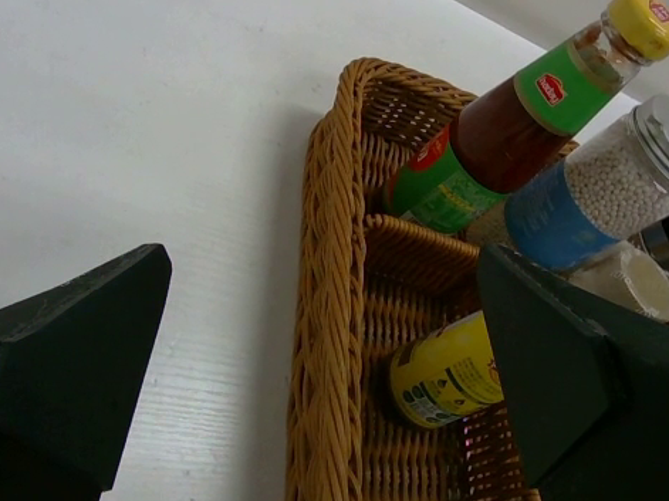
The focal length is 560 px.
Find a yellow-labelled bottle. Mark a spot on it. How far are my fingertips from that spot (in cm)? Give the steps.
Where the fingertips would meet: at (319, 257), depth ~ 14.9 cm
Yellow-labelled bottle: at (446, 372), depth ~ 24.8 cm
Ahead = object depth - fingertip depth = 24.8 - 14.9 = 9.9 cm
Right of the fingertips ~ 5.4 cm
Down from the fingertips ~ 6.3 cm
Straight-line distance = sqrt(ahead**2 + right**2 + down**2) = sqrt(9.9**2 + 5.4**2 + 6.3**2) = 12.9 cm
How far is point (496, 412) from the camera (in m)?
0.284
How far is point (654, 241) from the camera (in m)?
0.346
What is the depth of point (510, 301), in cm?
12.0
